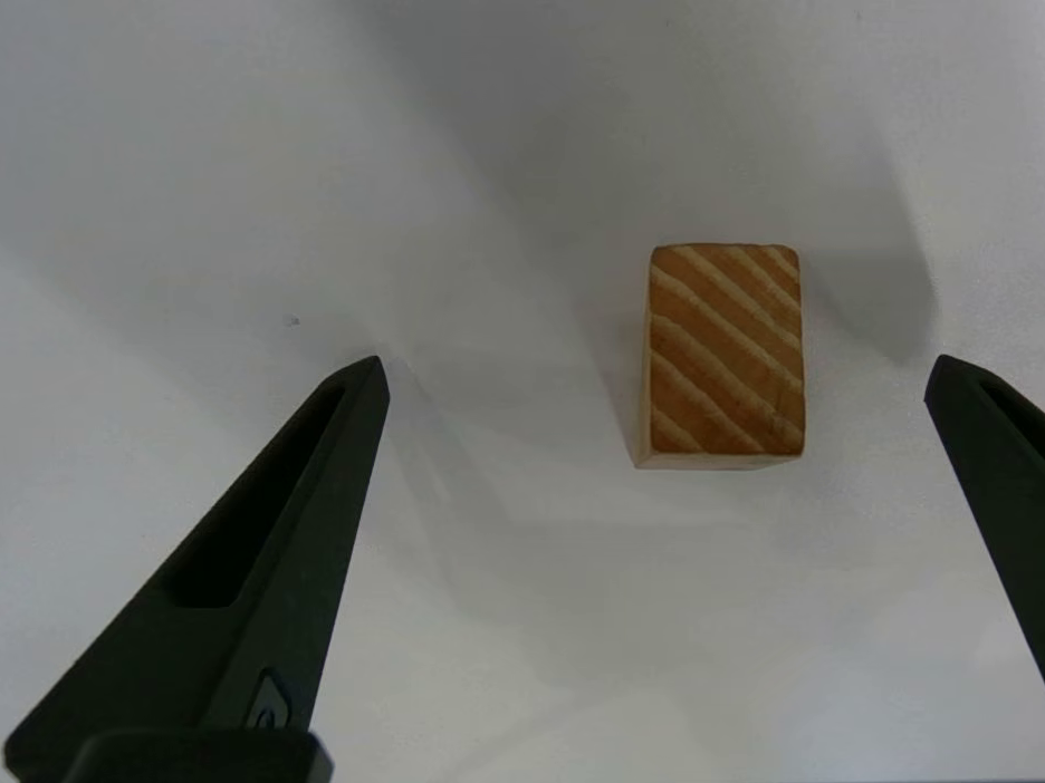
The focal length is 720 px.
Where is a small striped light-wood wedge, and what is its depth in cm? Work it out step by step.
Position in the image: (720, 416)
Edges: (644, 356), (802, 356)
Apparent span = 802 − 644 = 158 px
True span ≈ 2.5 cm
Depth = focal length × true span / apparent span = 720 × 2.5 / 158 = 11.4 cm
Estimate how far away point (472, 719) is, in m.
0.200
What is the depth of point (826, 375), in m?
0.137
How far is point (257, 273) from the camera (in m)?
0.121
